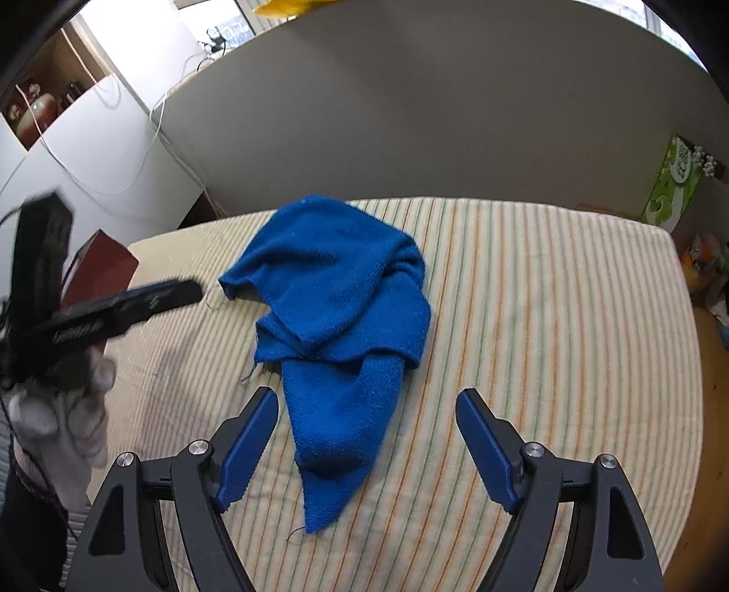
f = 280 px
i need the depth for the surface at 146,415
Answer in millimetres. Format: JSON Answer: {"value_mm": 206}
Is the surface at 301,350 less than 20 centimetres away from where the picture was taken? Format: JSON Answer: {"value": true}
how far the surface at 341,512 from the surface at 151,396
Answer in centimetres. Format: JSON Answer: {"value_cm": 22.0}
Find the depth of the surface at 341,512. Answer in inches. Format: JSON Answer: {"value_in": 5.0}
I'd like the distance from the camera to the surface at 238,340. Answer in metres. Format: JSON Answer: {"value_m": 0.205}
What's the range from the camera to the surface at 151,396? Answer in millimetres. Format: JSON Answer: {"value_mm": 214}
